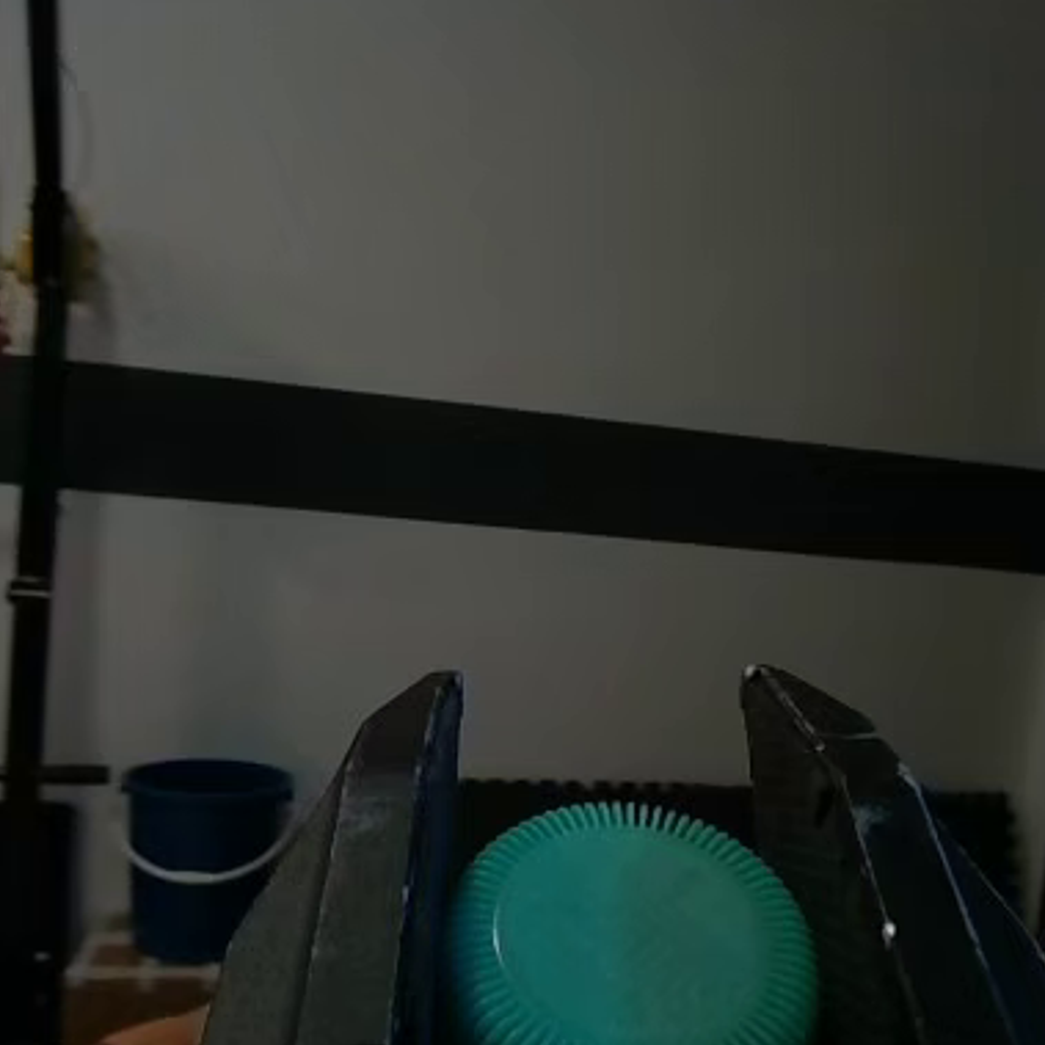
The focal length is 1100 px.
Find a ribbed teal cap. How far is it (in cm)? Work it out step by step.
Pixel: (632, 1002)
Opposite edges: (448, 1011), (812, 1020)
Apparent span = √((812 − 448)² + (1020 − 1011)²) = 364 px
True span ≈ 2.5 cm
Depth = focal length × true span / apparent span = 1100 × 2.5 / 364 = 7.6 cm
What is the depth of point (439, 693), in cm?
9.8
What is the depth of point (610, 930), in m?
0.08
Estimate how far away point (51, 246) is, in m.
1.44
